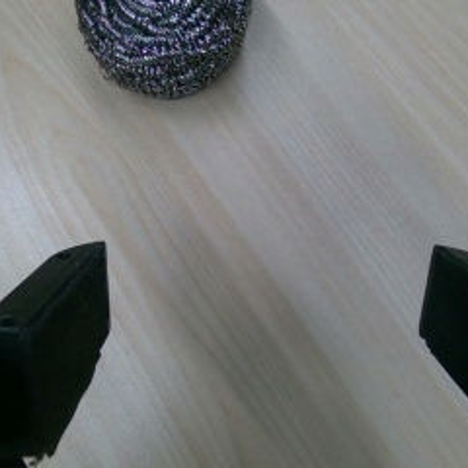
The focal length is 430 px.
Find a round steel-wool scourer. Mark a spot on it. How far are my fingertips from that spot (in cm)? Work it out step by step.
Where the fingertips would meet: at (257, 258), depth ≈ 11.2 cm
Round steel-wool scourer: at (162, 43), depth ≈ 13.0 cm
Ahead = object depth − fingertip depth = 13.0 − 11.2 = 1.8 cm
Right of the fingertips ≈ -2.7 cm
Down from the fingertips ≈ -6.5 cm
Straight-line distance = √(ahead² + right² + down²) = √(1.8² + (-2.7)² + (-6.5)²) = 7.3 cm
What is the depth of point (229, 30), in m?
0.133
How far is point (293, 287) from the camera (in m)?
0.152
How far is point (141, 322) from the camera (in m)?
0.151
